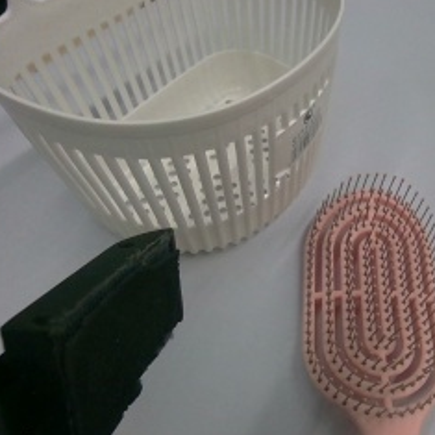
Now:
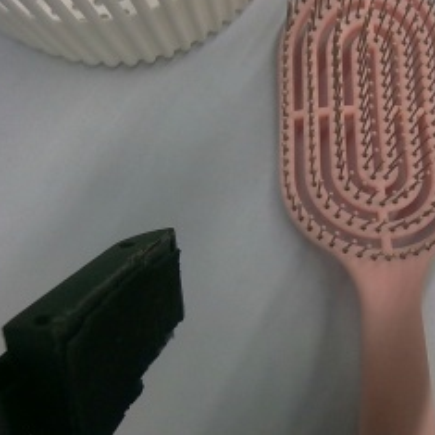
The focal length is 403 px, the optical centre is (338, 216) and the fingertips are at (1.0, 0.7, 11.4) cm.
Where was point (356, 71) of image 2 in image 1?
[362, 264]
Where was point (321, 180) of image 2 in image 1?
[337, 350]
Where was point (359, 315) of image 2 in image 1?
out of view
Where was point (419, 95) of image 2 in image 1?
[410, 284]
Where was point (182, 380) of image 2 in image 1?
out of view
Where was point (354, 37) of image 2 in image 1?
[361, 239]
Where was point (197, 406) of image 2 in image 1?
out of view
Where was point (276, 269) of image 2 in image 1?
[296, 426]
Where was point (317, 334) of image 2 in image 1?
out of view
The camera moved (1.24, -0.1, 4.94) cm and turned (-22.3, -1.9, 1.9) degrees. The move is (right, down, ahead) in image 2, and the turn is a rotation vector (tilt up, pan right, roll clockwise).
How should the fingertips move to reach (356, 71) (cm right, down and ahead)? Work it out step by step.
Match in image 1: (362, 264)
Lens distortion: small
Without the rotation = (362, 264) rotated by (22.3, 1.9, -1.9) degrees = (376, 103)
Parallax in y = 103 - 71 = 32 px
Pixels from centre = 103 - 216 = -113 px
Depth = (focal length · move down - pixels from centre · move ahead) / parallax = (403 · (-0.1) - (-113) · 4.94) / 32 = (-40.3 - (-558.22)) / 32 = 517.92 / 32 = 16.2 cm
Right of the camera = (x - centre x) · depth / focal length = (356 - 338) · 16.2 / 403 = 0.7 cm
Down from the camera = (y - centre y) · depth / focal length = (71 - 216) · 16.2 / 403 = -5.8 cm
From the fingertips = (right, down, depth) - fingertips = (0.7, -5.8, 16.2) - (1.0, 0.7, 11.4) = (-0.3, -6.5, 4.8) cm
Between the fingers? no
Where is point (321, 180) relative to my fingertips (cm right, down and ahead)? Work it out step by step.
Match in image 1: (337, 350)
Lens distortion: small
Without the rotation = (337, 350) rotated by (22.3, 1.9, -1.9) degrees = (352, 188)
Parallax in x = 352 - 321 = 31 px
Pixels from centre = 352 - 338 = 14 px
Depth = (focal length · move right - pixels from centre · move ahead) / parallax = (403 · 1.24 - 14 · 4.94) / 31 = (499.72 - 69.16) / 31 = 430.56 / 31 = 13.9 cm
Right of the camera = (x - centre x) · depth / focal length = (321 - 338) · 13.9 / 403 = -0.6 cm
Down from the camera = (y - centre y) · depth / focal length = (180 - 216) · 13.9 / 403 = -1.2 cm
From the fingertips = (right, down, depth) - fingertips = (-0.6, -1.2, 13.9) - (1.0, 0.7, 11.4) = (-1.6, -1.9, 2.5) cm
Between the fingers? no
